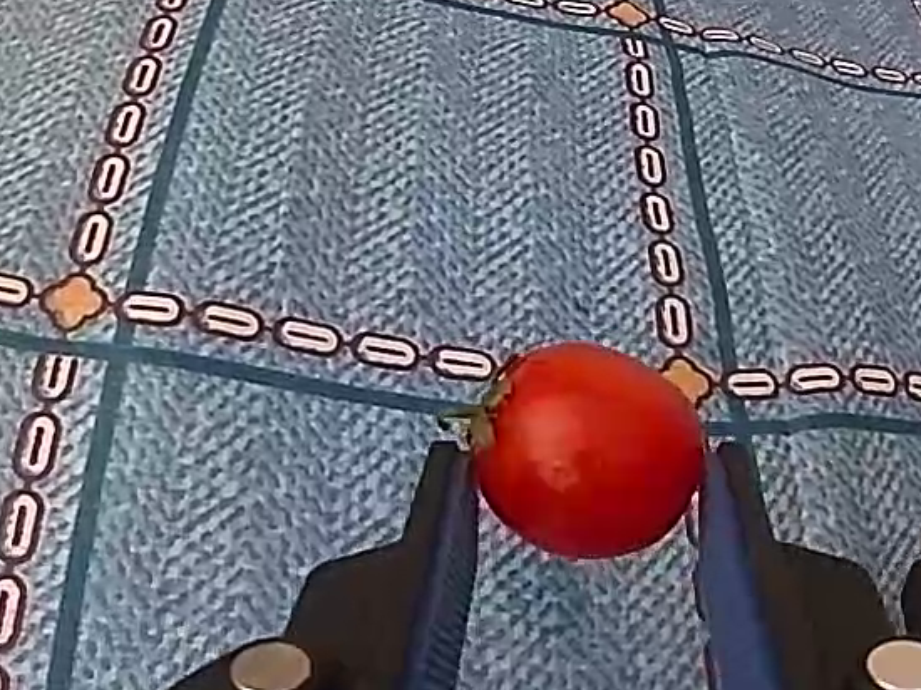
- measured depth of the red tomato seen at [586, 447]: 113mm.
- the red tomato seen at [586, 447] aperture needed: 26mm.
